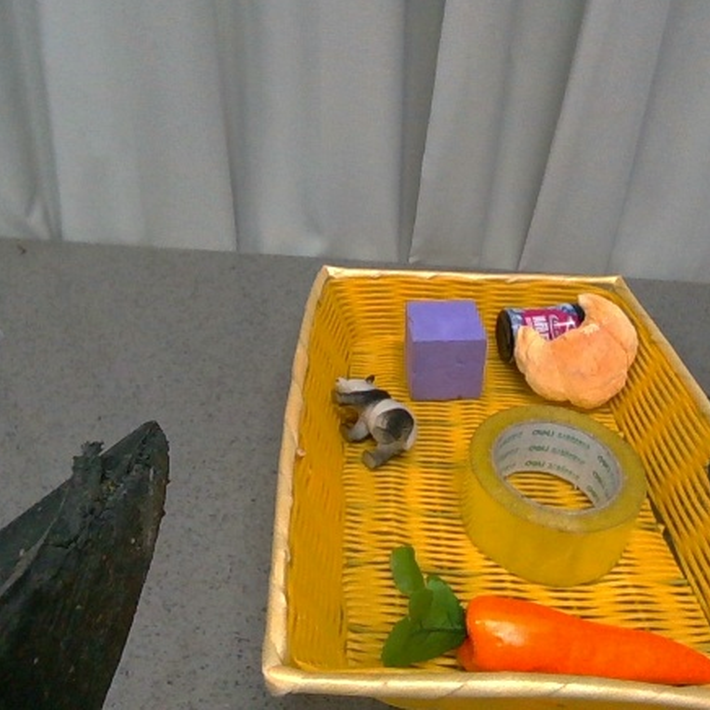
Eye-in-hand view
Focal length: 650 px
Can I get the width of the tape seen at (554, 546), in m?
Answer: It measures about 0.099 meters.
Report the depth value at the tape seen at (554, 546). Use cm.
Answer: Roughly 36.7 centimeters.
